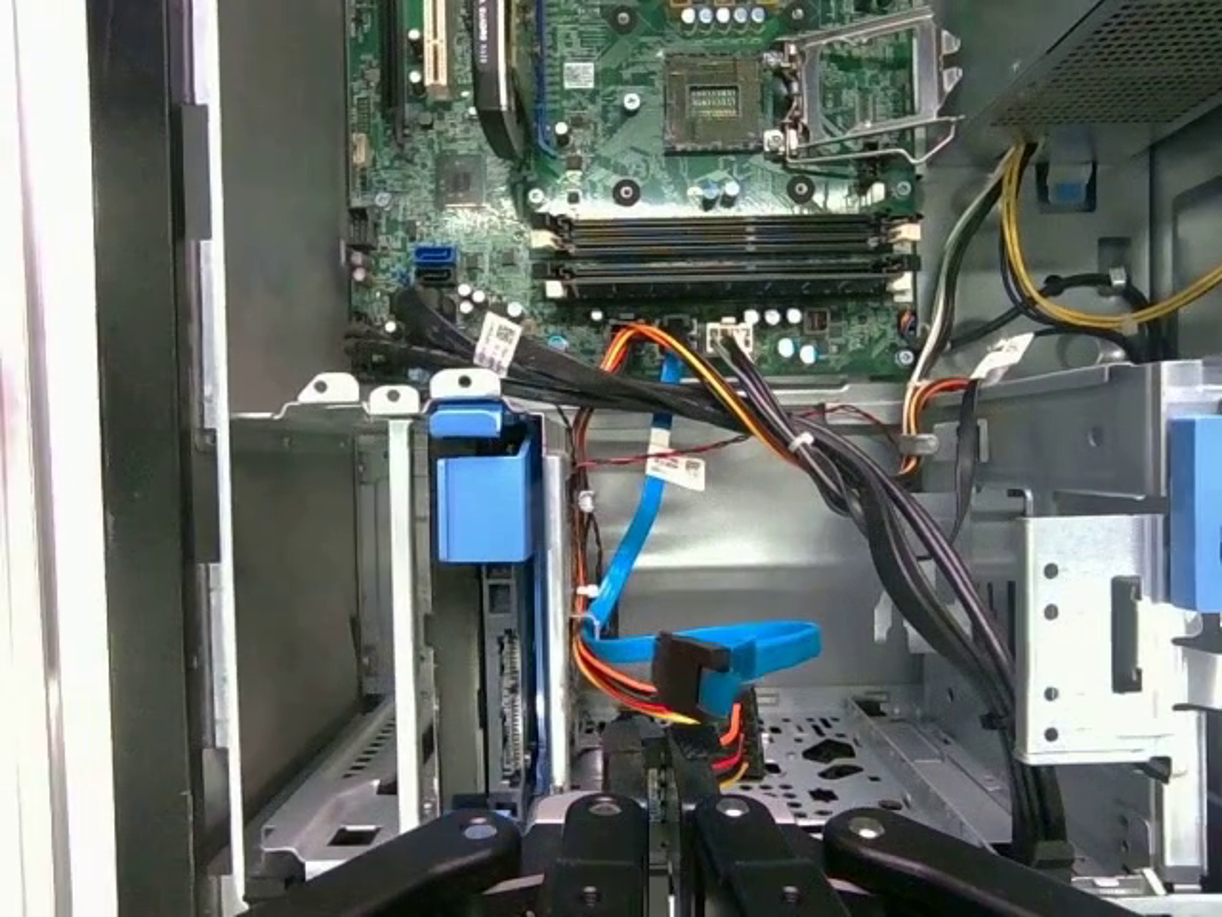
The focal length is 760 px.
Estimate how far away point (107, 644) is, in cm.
17.4
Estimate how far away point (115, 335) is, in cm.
17.2
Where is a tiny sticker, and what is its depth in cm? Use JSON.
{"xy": [579, 71], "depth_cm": 32.7}
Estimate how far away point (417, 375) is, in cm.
32.0
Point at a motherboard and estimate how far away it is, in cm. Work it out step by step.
Location: (587, 167)
Endpoints: (350, 184), (919, 189)
Size in the image = √((919 - 350)² + (189 - 184)²) = 569 px
True size ≈ 24.7 cm
Distance from the camera = focal length × true size / size in the image = 760 × 24.7 / 569 = 33.0 cm
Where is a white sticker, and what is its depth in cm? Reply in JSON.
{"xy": [1007, 352], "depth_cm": 25.5}
